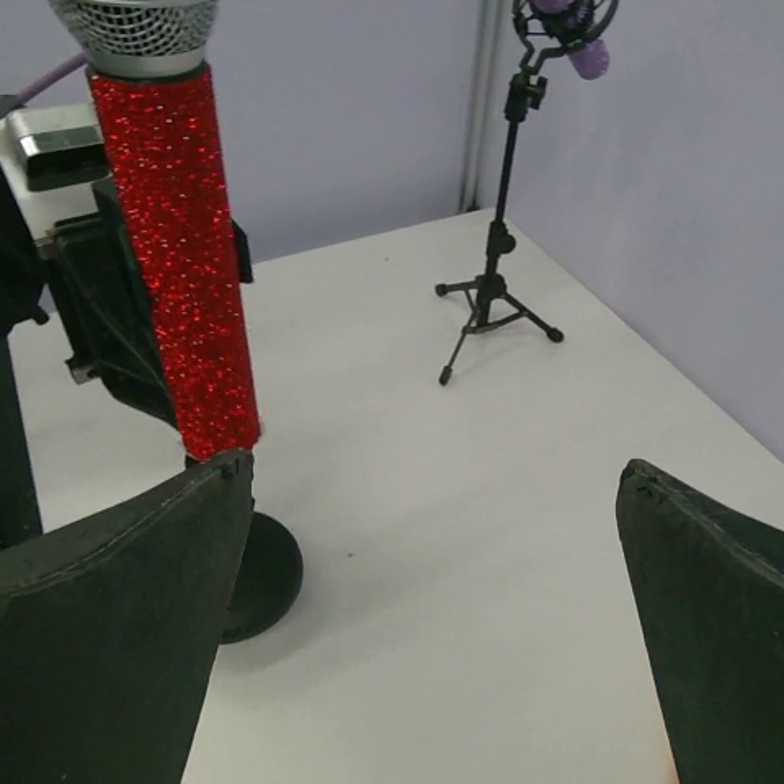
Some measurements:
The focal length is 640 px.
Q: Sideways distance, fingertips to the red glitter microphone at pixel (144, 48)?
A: left: 0.087 m
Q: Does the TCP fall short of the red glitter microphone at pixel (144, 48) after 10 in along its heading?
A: no
